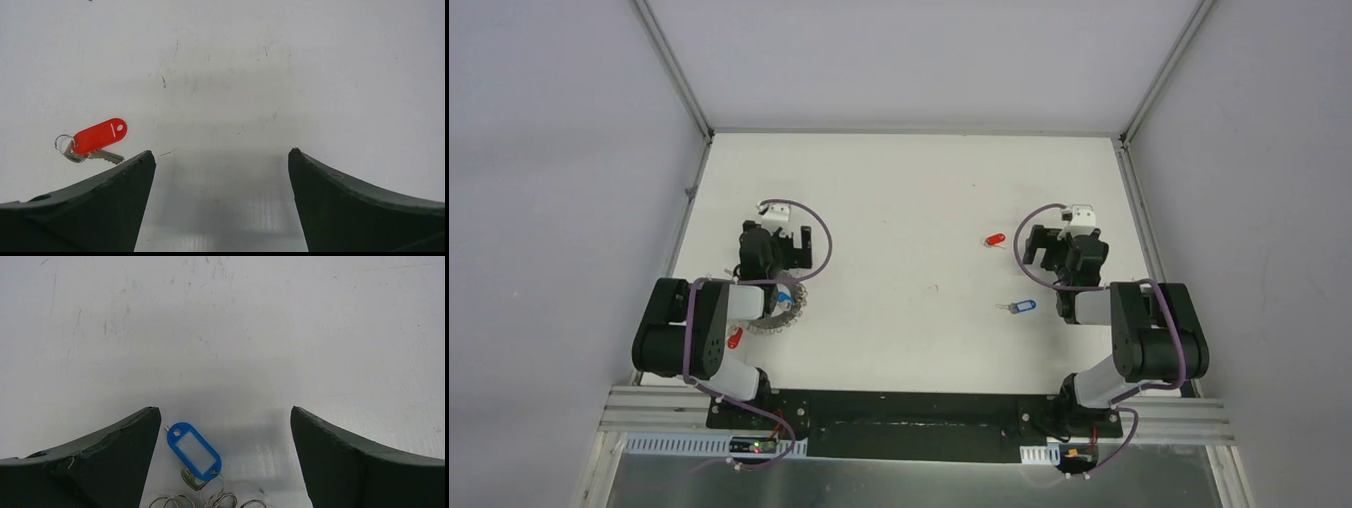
<question>hmm, the red key at [99, 136]... left of my hand or right?</question>
<answer>left</answer>
<question>How far ahead of the fingertips, along the gripper's axis, is the red key at [99, 136]? I need it in m. Digits only.</question>
<answer>0.035</answer>
